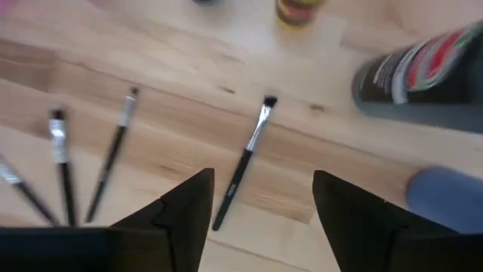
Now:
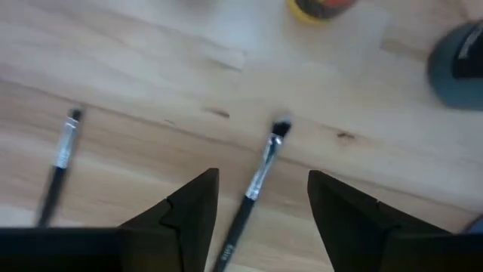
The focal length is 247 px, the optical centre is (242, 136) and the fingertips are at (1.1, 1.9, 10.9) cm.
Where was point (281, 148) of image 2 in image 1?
[271, 116]
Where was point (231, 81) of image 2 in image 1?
[237, 69]
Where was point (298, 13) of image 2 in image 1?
[281, 23]
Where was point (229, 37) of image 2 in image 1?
[236, 40]
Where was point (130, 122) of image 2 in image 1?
[168, 97]
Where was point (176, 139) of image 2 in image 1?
[200, 109]
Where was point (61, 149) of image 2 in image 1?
[122, 115]
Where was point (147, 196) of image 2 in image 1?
[177, 148]
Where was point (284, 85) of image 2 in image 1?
[273, 71]
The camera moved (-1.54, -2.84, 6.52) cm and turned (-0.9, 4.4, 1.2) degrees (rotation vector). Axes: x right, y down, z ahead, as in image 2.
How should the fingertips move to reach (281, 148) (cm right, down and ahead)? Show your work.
In image 1: (271, 116)
Lens distortion: small
With the camera's turn undone = (271, 116) rotated by (0.9, -4.4, -1.2) degrees = (251, 112)
Shift in y = 112 − 148 = -36 px
Pixels from centre = 112 − 136 = -24 px
Depth = (focal length × move down − pixels from centre × move ahead) / shift = (247 × (-2.84) − (-24) × 6.52) / (-36) = (-701.48 − (-156.48)) / (-36) = -545 / (-36) = 15.1 cm
Right of the camera = (x − centre x) × depth / focal length = (281 − 242) × 15.1 / 247 = 2.4 cm
Down from the camera = (y − centre y) × depth / focal length = (148 − 136) × 15.1 / 247 = 0.7 cm
Offset = (right, down, depth) − fingertips = (2.4, 0.7, 15.1) − (1.1, 1.9, 10.9) = (1.3, -1.2, 4.2) cm
Between the fingers? no
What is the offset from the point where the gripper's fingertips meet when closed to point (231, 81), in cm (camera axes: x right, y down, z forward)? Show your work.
In image 1: (237, 69)
Lens distortion: small
With the camera's turn undone = (237, 69) rotated by (0.9, -4.4, -1.2) degrees = (216, 65)
Shift in y = 65 − 81 = -16 px
Pixels from centre = 65 − 136 = -71 px
Depth = (focal length × move down − pixels from centre × move ahead) / shift = (247 × (-2.84) − (-71) × 6.52) / (-16) = (-701.48 − (-462.92)) / (-16) = -238.56 / (-16) = 14.9 cm
Right of the camera = (x − centre x) × depth / focal length = (231 − 242) × 14.9 / 247 = -0.7 cm
Down from the camera = (y − centre y) × depth / focal length = (81 − 136) × 14.9 / 247 = -3.3 cm
Offset = (right, down, depth) − fingertips = (-0.7, -3.3, 14.9) − (1.1, 1.9, 10.9) = (-1.8, -5.2, 4.0) cm
Between the fingers? no
